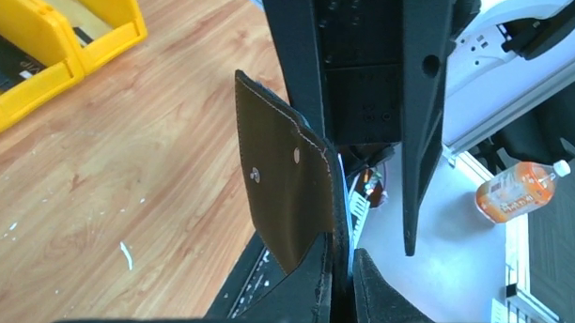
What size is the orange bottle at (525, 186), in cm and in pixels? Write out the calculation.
Physical size ≈ 20.6 cm
Edge pixels: (479, 210), (568, 165)
Size in the image = sqrt((568 - 479)^2 + (210 - 165)^2) = 100 px
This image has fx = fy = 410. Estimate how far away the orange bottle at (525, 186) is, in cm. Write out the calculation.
Depth = focal length * physical size / size in the image = 410 * 20.6 / 100 = 84.5 cm
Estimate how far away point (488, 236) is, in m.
0.927
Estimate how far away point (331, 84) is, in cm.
20.4
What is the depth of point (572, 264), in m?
3.103
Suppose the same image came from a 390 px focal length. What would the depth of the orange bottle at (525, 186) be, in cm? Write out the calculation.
Depth = focal length * physical size / size in the image = 390 * 20.6 / 100 = 80.3 cm
